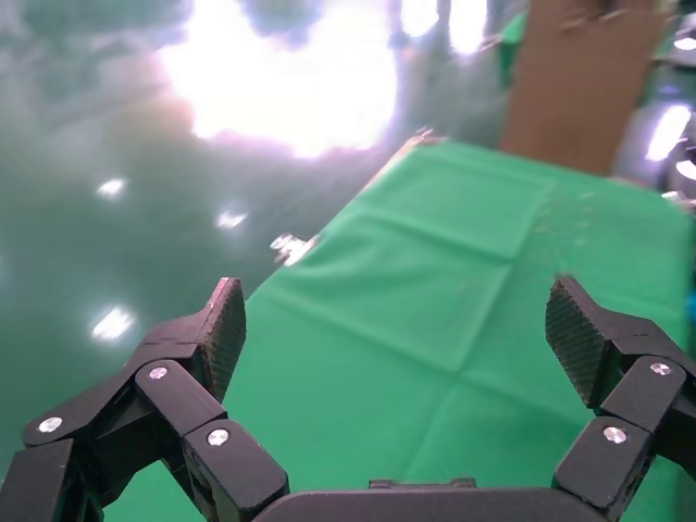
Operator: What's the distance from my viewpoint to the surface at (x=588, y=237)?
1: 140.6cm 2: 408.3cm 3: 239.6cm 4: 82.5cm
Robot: 4
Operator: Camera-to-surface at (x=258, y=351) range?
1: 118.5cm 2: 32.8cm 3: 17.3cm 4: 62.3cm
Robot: 4
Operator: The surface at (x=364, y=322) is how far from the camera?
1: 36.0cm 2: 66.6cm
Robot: 2
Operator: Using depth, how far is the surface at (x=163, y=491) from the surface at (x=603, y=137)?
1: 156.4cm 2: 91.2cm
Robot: 1
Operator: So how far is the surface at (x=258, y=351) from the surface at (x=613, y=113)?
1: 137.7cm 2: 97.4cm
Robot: 1
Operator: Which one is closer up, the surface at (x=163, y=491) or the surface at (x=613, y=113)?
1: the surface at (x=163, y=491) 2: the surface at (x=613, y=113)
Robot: 1
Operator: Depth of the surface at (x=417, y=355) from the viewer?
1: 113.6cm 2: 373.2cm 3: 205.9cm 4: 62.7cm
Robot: 4
